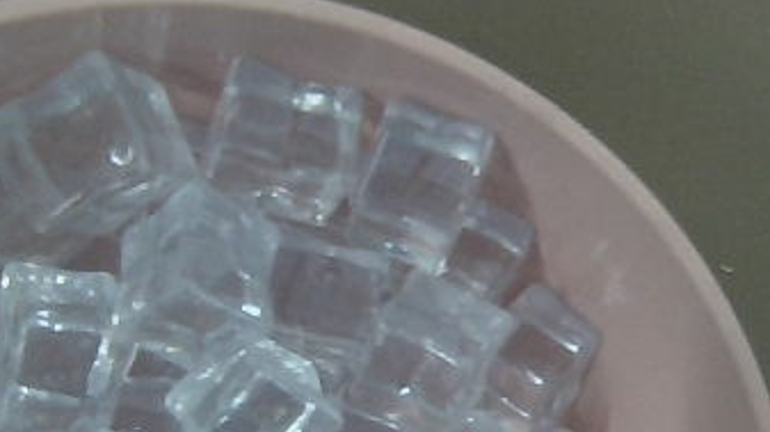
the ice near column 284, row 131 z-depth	19 cm
